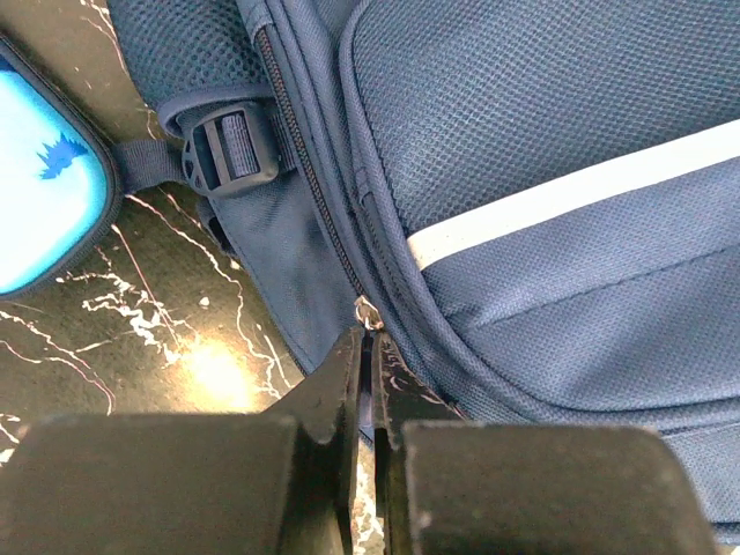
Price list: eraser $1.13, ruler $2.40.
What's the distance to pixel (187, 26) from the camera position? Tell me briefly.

The camera is 7 inches from pixel (187, 26).

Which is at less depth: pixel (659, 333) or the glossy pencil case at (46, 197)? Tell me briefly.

Pixel (659, 333) is nearer the lens.

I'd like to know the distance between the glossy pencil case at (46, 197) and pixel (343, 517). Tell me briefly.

~8 inches

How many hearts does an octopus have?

An octopus has three hearts.

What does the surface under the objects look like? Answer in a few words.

Dark marble with pale veins

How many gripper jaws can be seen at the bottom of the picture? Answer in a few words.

Two jaws

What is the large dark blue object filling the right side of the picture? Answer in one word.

Backpack

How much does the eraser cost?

The eraser costs $1.13.

